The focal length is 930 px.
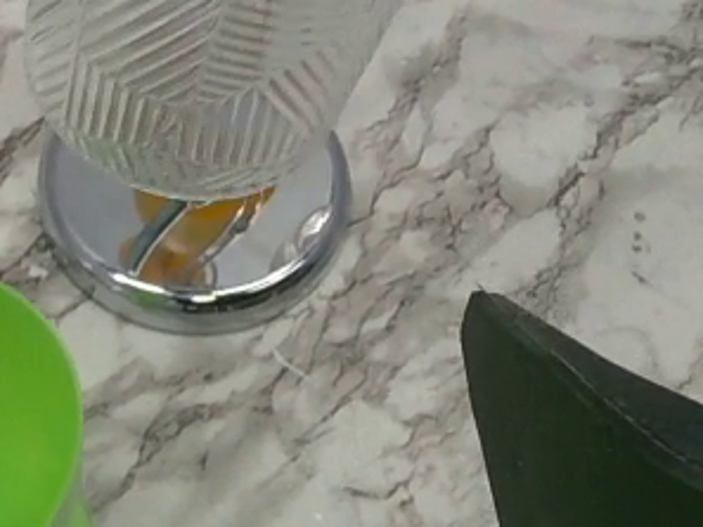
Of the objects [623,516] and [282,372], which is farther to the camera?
[282,372]

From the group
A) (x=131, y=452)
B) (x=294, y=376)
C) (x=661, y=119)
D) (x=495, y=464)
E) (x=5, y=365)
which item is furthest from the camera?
(x=661, y=119)

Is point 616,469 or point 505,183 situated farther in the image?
point 505,183

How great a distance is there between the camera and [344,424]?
1.327 ft

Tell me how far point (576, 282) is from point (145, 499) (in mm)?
226

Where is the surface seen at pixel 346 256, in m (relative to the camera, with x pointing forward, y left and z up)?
(0.442, 0.003, 0.004)

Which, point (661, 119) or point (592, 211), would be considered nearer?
point (592, 211)

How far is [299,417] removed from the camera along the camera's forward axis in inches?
15.80

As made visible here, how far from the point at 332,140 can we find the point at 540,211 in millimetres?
111

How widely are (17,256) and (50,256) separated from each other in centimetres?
1.5

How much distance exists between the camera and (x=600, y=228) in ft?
1.57

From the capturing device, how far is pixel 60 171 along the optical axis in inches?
16.09

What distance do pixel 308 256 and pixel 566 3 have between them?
24.4 cm

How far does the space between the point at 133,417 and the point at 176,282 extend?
59 millimetres

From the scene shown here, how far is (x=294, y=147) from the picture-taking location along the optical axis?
0.906 feet

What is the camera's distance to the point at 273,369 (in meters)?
0.41

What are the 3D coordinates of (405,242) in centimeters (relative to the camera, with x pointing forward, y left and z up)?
(45.2, -2.5, 1.1)

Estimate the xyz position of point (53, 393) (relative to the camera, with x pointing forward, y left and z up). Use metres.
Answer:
(0.237, 0.078, -0.034)

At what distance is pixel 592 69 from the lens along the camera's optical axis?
0.53 metres

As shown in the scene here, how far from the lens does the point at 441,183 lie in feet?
1.55

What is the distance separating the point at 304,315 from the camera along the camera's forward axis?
1.390ft

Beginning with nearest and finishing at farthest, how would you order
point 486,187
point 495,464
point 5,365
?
point 495,464, point 5,365, point 486,187

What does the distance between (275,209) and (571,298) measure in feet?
0.48
